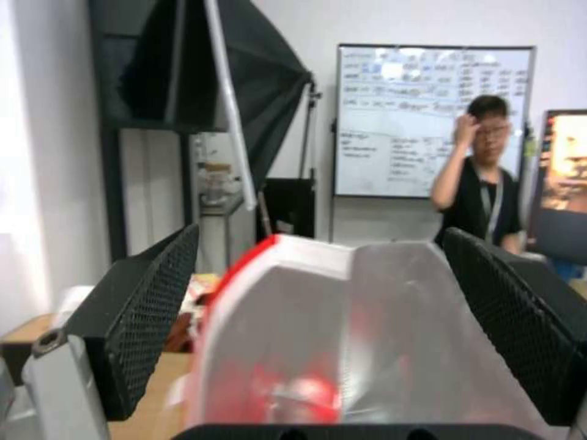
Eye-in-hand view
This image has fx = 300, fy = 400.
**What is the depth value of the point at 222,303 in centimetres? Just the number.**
28.3

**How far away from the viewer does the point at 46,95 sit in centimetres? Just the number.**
68.8

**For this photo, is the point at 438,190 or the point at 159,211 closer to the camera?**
point at 159,211

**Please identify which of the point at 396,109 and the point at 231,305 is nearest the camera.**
point at 231,305

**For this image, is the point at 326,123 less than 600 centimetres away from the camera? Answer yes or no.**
yes

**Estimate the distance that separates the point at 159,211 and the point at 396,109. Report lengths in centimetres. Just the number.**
191.7

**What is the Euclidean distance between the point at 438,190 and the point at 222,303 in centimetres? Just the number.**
147.9

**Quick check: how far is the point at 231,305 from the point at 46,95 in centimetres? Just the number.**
70.9

